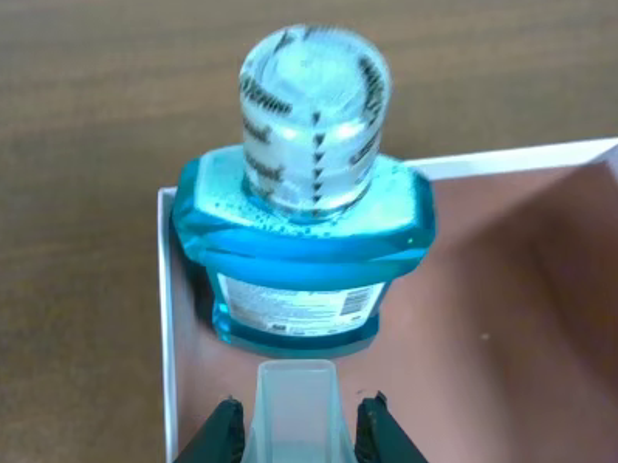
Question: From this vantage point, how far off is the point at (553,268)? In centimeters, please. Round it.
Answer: Around 27 centimeters

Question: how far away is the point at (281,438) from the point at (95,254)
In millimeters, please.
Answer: Around 228 millimeters

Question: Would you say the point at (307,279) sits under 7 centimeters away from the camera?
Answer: No

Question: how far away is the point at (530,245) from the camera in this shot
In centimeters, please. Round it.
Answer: Around 28 centimeters

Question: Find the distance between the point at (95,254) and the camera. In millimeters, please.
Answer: Around 276 millimeters

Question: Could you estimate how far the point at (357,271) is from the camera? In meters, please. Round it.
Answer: Around 0.15 meters

